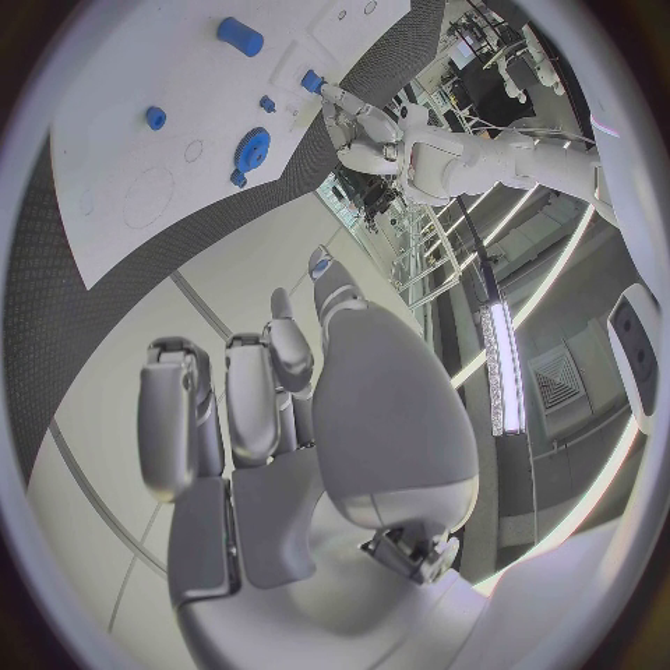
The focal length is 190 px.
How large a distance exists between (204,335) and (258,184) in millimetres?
643

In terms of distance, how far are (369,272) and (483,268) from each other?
33.10 inches

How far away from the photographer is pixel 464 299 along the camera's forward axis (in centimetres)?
268.8

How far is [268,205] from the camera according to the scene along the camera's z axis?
1.579ft

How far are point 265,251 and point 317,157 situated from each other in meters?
0.650

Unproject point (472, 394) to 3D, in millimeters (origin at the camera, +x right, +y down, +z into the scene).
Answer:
(1859, 612, 1974)

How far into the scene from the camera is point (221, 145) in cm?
17.0

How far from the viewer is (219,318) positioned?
2.672 ft

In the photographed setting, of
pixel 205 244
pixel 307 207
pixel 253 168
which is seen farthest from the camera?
pixel 307 207

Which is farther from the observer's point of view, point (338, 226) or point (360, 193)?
point (360, 193)

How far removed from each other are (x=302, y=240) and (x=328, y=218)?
0.285m

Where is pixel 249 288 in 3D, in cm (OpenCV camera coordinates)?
(-42.1, -20.0, 94.2)

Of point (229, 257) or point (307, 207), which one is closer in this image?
point (229, 257)

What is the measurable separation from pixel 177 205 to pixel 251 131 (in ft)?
0.426

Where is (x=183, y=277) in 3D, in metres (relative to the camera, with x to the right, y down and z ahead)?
(-0.672, -0.216, 0.710)

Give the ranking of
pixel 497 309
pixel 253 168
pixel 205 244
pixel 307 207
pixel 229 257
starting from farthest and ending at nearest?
pixel 307 207
pixel 229 257
pixel 497 309
pixel 205 244
pixel 253 168

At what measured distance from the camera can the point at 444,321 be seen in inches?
111.41

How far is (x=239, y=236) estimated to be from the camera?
2.996ft

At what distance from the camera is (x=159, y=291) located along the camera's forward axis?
2.051ft

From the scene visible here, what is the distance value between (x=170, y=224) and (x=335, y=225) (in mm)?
1294

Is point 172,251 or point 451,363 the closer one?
point 172,251

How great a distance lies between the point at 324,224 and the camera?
1.275 m

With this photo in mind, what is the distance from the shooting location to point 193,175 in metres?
0.167
